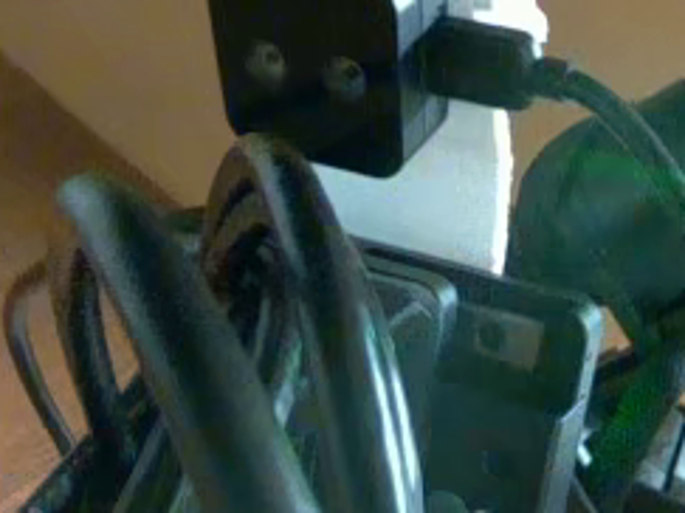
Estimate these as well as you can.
- distance from the spot at pixel column 584, row 164 to the spot at pixel column 162, row 26?
[A] 110.4 cm
[B] 68.2 cm
- [B]
- what depth is the spot at pixel column 584, row 164 at
[A] 24.0 cm
[B] 38.9 cm
[C] 62.9 cm
[D] 101.8 cm
- [A]
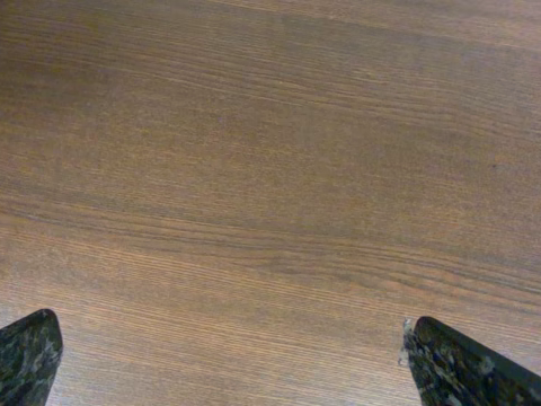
- distance from the spot at pixel column 148, row 380 to the spot at pixel column 54, row 240?
[A] 7.6 cm
[B] 15.8 cm
- [B]
- what depth is the spot at pixel column 175, row 95 at
[A] 37.5 cm
[B] 23.5 cm
[C] 60.0 cm
[D] 95.8 cm
- [A]
